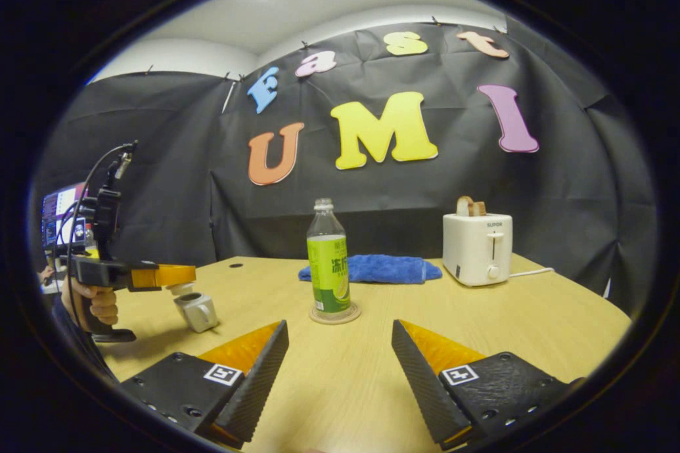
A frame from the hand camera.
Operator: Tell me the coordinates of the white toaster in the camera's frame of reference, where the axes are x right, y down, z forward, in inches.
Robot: (10.1, 0.3, 13.7)
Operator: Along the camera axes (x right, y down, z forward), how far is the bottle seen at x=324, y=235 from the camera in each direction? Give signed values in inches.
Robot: (-1.1, 0.2, 12.0)
